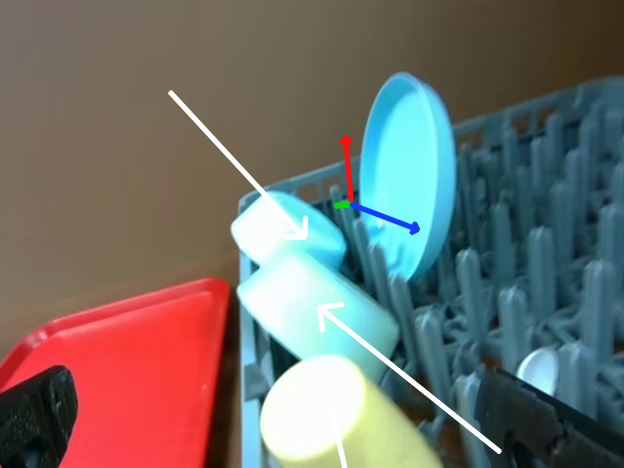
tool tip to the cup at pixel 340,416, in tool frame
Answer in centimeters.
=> 2.7 centimetres to the right, 7.9 centimetres down, 6.3 centimetres forward
